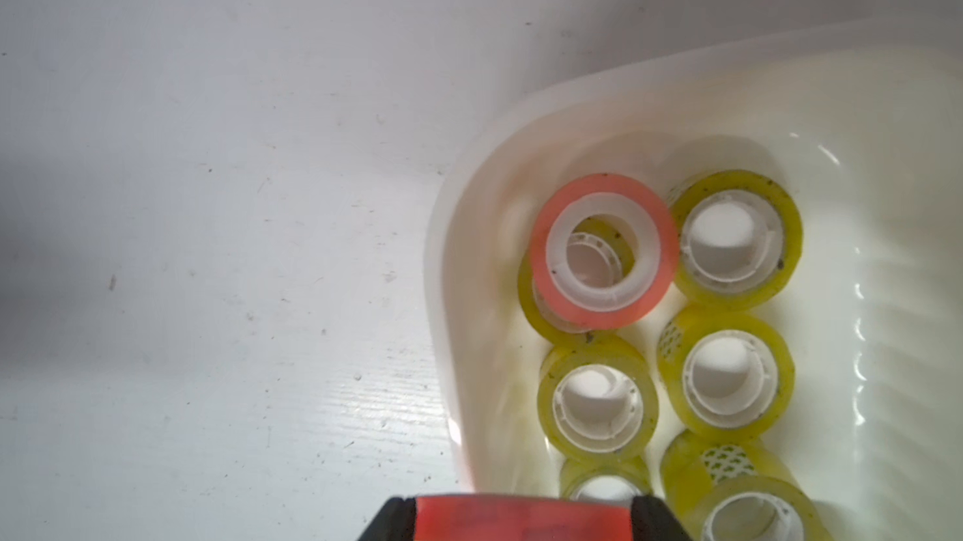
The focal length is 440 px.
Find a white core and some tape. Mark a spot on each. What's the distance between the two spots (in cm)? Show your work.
White core: pixel (728, 366), depth ≈ 17.7 cm
Tape: pixel (598, 393), depth ≈ 18.8 cm
Gap across the image ≈ 5.2 cm
Depth gap = 18.8 − 17.7 = 1.1 cm
Distance = √(gap across the image² + depth gap²) = √(5.2² + 1.1²) = 5.3 cm
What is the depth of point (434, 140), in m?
0.181
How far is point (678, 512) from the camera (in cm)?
17.1
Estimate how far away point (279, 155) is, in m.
0.189
